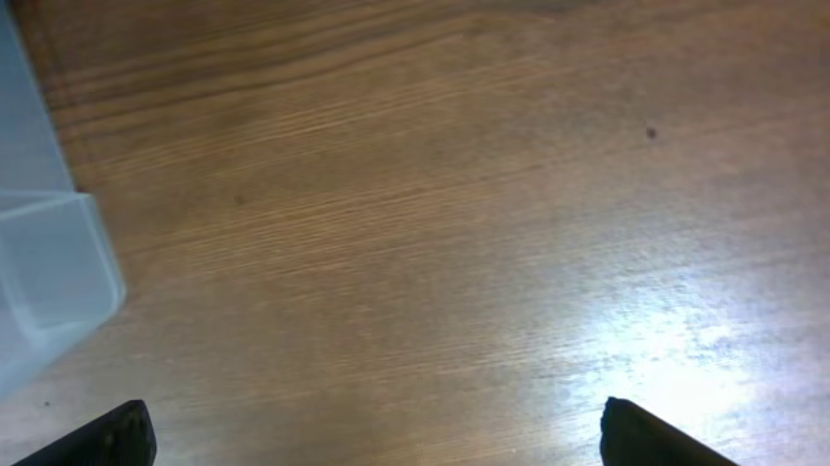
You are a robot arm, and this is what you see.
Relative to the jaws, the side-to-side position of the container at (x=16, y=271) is 0.17 m to the left.
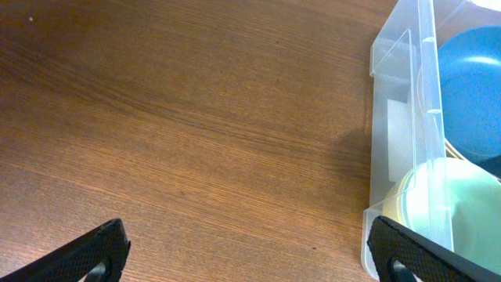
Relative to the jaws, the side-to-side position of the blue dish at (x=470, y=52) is 0.30 m to the right.
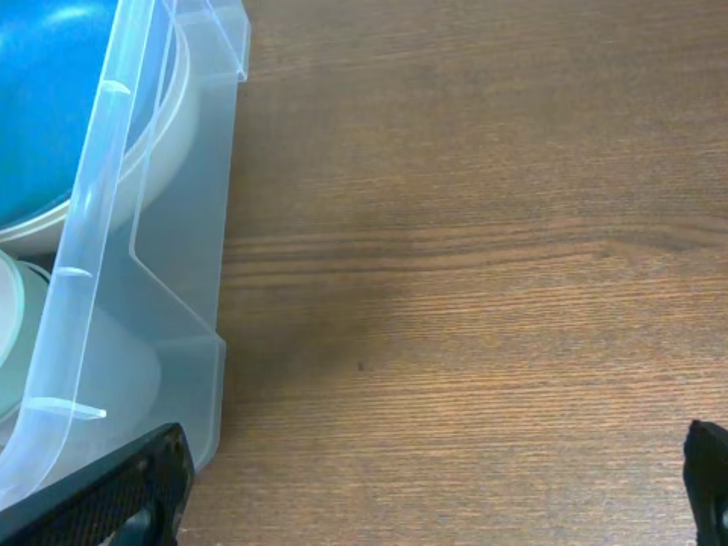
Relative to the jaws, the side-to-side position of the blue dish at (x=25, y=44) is 0.28 m to the left.
